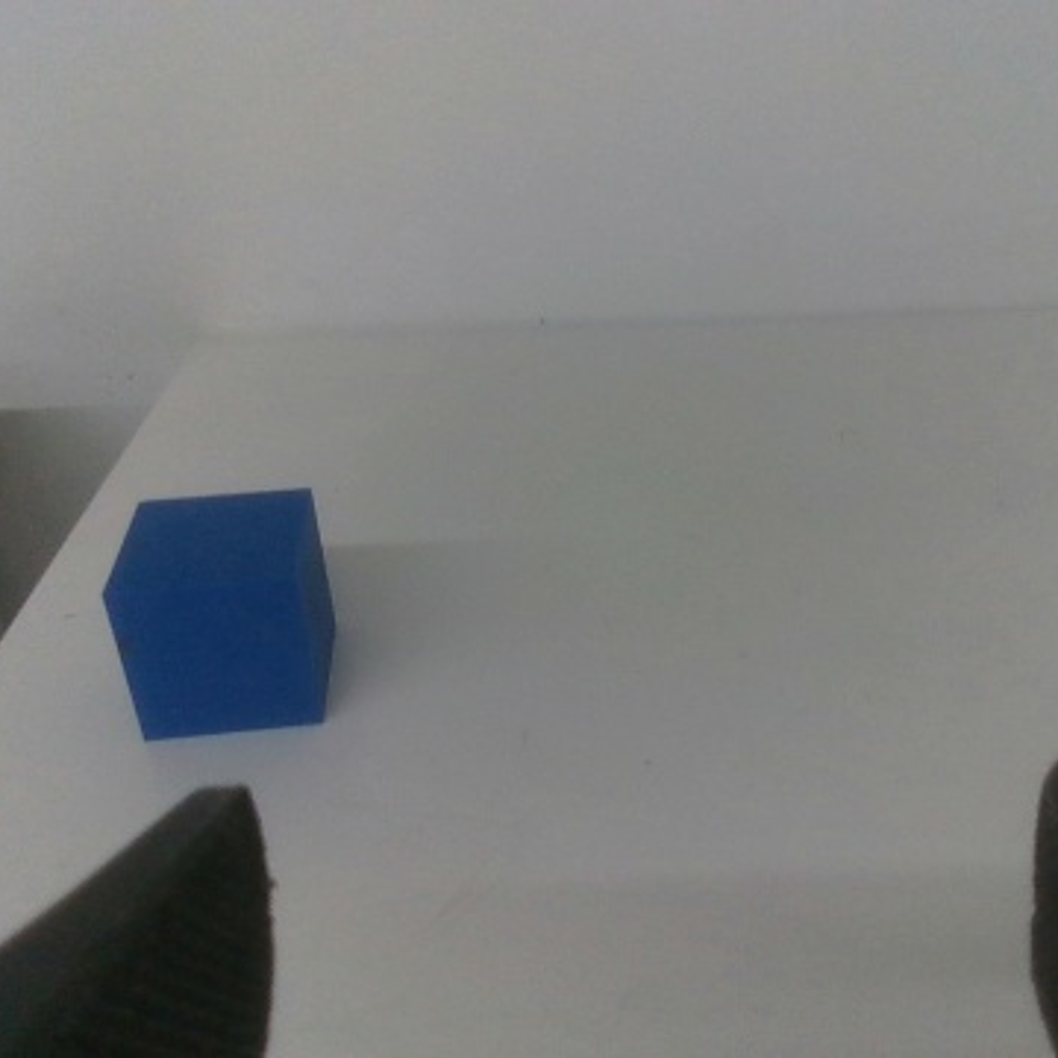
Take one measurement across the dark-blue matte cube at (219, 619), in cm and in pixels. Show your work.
True size ~ 6.9 cm
Opposite edges: (208, 498), (230, 729)
Size in pixels = sqrt((230 - 208)**2 + (729 - 498)**2) = 232 px
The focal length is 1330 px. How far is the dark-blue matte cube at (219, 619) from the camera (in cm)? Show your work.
Distance = focal length * true size / size in pixels = 1330 * 6.9 / 232 = 39.6 cm
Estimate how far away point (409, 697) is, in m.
0.398
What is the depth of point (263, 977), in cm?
11.5
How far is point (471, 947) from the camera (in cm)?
31.4
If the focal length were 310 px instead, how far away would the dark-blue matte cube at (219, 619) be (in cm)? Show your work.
Distance = focal length * true size / size in pixels = 310 * 6.9 / 232 = 9.2 cm
